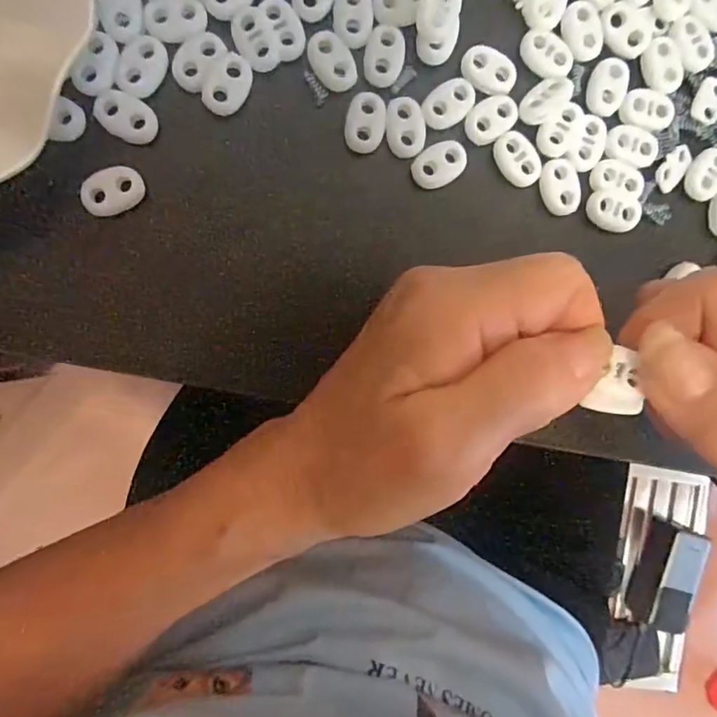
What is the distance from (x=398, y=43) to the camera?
201mm

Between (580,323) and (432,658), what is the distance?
0.189 m

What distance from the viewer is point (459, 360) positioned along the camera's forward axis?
13.3cm

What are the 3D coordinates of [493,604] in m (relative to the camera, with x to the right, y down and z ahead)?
(0.077, 0.141, 0.298)

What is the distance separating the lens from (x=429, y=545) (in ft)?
1.025

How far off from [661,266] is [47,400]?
2.676 feet

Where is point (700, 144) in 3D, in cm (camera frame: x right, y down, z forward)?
(14.5, -9.1, 22.0)

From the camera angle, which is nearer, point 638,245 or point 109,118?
point 109,118

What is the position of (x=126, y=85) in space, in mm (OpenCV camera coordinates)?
(-84, -99, 188)

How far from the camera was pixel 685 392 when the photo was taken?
0.136 meters

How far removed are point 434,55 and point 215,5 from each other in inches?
3.30

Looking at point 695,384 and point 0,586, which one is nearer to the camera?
point 695,384

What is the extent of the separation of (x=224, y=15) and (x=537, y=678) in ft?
1.085

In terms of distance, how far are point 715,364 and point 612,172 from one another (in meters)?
0.109

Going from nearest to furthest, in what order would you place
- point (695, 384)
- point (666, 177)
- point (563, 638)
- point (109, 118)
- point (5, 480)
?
1. point (695, 384)
2. point (109, 118)
3. point (666, 177)
4. point (563, 638)
5. point (5, 480)

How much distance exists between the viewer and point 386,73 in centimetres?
20.2

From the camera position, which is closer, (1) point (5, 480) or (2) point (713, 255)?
(2) point (713, 255)

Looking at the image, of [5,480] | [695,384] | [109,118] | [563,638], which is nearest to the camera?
[695,384]

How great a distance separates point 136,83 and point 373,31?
90mm

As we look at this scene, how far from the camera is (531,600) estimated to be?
34.0 cm

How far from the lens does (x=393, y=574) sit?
0.274m

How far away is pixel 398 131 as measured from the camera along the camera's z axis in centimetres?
20.1

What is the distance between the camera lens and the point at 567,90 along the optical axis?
20.5cm
